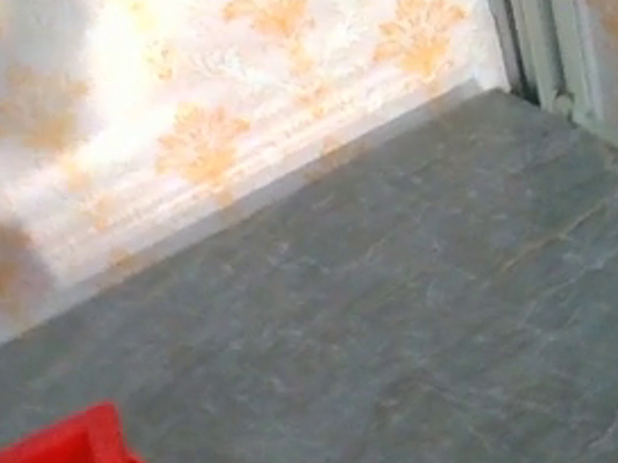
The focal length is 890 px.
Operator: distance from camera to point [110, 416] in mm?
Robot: 278 mm
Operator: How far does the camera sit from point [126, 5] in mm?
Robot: 468 mm
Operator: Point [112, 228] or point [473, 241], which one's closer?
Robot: point [473, 241]
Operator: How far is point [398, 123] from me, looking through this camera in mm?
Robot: 553 mm
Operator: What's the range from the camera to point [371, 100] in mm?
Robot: 547 mm
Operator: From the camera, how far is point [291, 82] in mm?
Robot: 523 mm
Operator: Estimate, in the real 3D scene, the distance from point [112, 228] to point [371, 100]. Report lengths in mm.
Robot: 172 mm
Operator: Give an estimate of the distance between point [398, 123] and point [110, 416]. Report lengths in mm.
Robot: 323 mm
